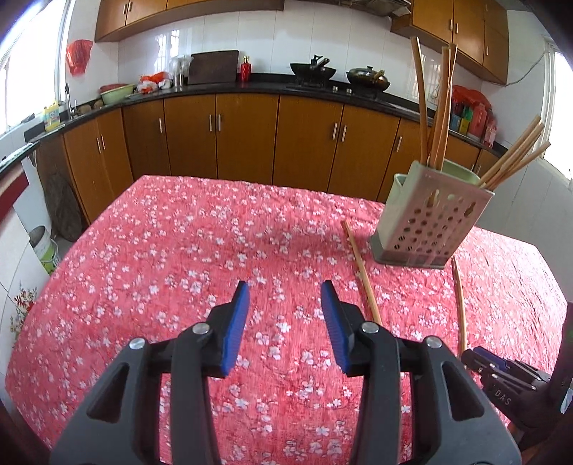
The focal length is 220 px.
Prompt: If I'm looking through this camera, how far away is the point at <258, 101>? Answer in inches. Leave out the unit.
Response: 42.9

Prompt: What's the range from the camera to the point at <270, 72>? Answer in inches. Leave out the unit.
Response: 54.6

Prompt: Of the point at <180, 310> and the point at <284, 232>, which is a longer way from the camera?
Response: point at <284, 232>

